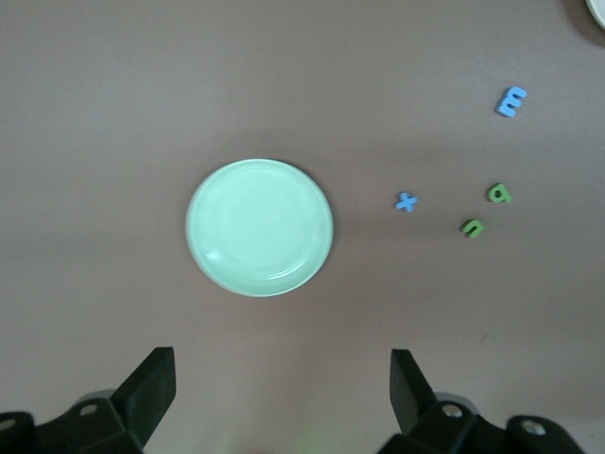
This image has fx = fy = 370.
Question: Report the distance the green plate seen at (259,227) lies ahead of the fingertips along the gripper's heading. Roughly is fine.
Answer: Roughly 15 inches.

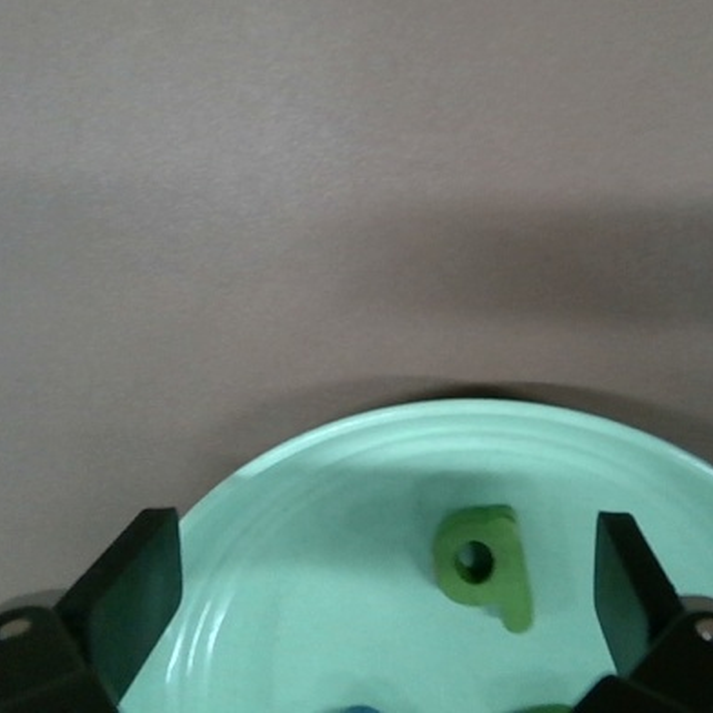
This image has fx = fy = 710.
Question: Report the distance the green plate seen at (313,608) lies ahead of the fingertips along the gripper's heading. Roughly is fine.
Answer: Roughly 1 inch.

